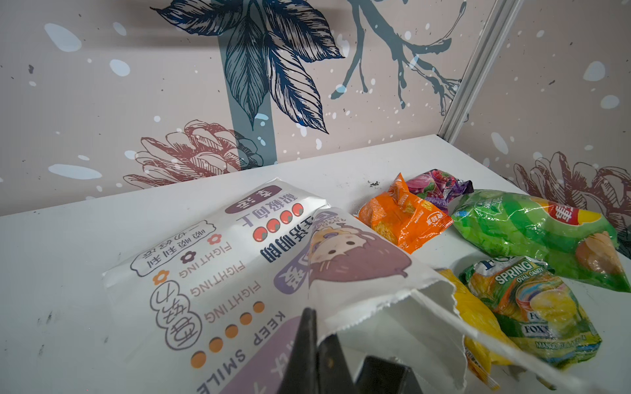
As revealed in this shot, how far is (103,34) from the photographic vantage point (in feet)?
1.035

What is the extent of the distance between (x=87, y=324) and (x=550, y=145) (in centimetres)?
89.3

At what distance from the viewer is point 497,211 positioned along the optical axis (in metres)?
0.359

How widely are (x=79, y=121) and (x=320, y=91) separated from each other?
0.433 meters

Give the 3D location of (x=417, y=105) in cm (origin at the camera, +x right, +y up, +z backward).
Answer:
(29.6, 23.5, -63.5)

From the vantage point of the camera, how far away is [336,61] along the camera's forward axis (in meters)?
0.475

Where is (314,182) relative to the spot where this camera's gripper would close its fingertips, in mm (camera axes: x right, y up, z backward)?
(0, 72, -399)

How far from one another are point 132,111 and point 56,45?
0.106m

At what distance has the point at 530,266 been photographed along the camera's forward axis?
289 mm

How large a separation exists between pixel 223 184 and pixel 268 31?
0.940 ft

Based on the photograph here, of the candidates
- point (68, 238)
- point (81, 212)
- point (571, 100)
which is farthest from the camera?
point (571, 100)

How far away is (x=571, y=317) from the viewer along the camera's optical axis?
0.259m

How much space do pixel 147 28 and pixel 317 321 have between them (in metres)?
0.448

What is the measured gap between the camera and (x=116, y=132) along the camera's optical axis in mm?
387

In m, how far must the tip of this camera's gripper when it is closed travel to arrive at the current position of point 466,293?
0.268

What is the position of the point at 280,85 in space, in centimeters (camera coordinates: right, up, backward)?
(-6.9, 20.8, -45.7)

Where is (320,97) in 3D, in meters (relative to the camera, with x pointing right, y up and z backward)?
(0.014, 0.204, -0.507)

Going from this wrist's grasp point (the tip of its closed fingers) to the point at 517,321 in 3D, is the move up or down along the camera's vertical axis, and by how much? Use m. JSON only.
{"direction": "down", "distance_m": 0.098}

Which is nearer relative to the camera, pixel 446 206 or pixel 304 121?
pixel 446 206

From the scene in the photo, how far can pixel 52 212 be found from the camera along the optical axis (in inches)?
15.16

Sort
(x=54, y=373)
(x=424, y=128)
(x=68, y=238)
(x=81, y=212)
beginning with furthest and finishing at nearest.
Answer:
(x=424, y=128)
(x=81, y=212)
(x=68, y=238)
(x=54, y=373)

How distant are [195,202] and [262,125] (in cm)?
20.4

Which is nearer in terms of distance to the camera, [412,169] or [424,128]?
[412,169]

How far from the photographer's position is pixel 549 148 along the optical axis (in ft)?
1.686

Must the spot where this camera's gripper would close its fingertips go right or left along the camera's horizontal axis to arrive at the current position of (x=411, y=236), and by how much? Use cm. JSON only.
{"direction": "right", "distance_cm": 14.6}

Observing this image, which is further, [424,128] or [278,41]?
[424,128]

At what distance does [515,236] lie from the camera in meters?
0.352
